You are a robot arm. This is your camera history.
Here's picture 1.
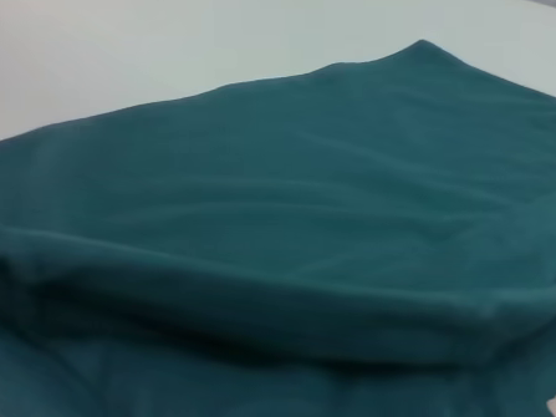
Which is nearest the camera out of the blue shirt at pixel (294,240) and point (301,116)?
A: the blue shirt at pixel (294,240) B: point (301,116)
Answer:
A
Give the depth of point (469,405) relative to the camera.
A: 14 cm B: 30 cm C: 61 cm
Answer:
B
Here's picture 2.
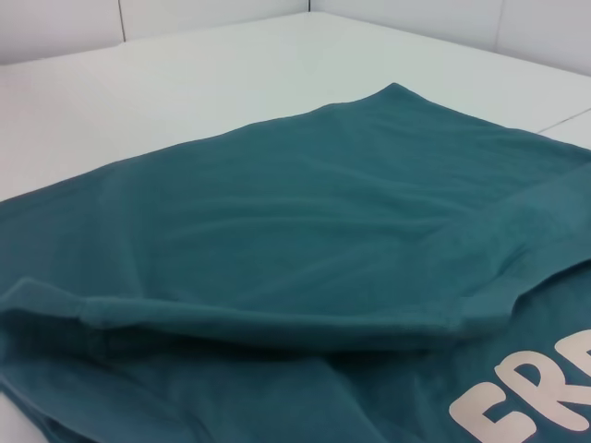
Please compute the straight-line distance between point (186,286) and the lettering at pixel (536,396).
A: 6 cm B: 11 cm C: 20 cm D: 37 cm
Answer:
C
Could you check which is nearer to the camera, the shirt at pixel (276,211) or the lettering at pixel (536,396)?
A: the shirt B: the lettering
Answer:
B
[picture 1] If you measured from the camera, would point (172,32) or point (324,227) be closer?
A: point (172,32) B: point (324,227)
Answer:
B
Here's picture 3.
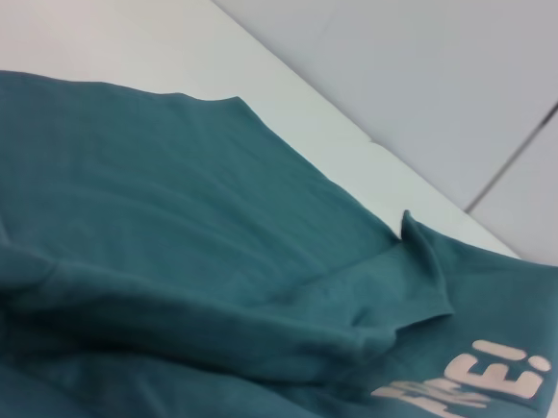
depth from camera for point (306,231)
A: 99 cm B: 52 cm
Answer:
B
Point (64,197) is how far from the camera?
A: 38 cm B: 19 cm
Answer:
A
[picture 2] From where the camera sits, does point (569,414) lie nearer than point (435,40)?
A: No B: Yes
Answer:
B
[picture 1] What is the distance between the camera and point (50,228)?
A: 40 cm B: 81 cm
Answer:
A
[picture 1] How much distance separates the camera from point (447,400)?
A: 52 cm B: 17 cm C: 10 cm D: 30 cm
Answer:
D
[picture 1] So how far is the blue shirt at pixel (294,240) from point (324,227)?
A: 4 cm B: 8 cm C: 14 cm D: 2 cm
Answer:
D
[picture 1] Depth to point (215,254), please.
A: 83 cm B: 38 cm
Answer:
B
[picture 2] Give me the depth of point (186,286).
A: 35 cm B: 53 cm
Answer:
A
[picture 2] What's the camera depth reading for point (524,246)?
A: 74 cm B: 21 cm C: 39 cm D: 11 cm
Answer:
C
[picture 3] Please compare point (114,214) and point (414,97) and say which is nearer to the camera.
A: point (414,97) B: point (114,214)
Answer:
B
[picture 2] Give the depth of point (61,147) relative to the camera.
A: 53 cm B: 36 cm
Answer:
A
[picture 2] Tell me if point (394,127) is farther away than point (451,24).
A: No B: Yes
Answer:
A
